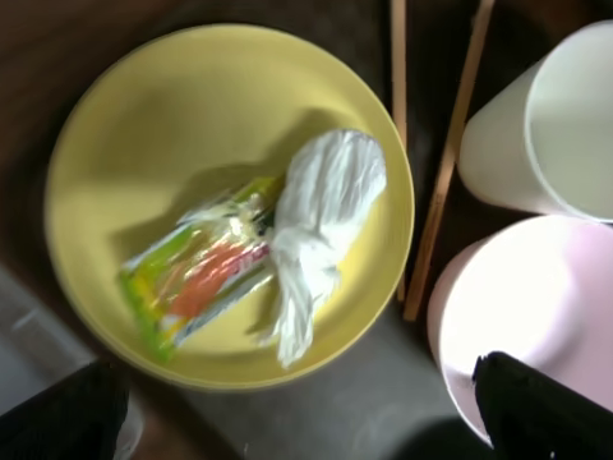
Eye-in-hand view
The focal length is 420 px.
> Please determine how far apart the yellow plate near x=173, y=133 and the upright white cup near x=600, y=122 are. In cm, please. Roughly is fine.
The distance is about 21 cm.
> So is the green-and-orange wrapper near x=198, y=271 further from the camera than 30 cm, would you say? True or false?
false
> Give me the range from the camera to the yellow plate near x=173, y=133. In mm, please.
Somewhere near 223 mm.
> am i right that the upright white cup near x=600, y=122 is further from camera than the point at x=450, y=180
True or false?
false
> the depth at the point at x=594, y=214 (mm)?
Roughly 160 mm.
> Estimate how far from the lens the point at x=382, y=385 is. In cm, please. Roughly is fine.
It's about 24 cm away.
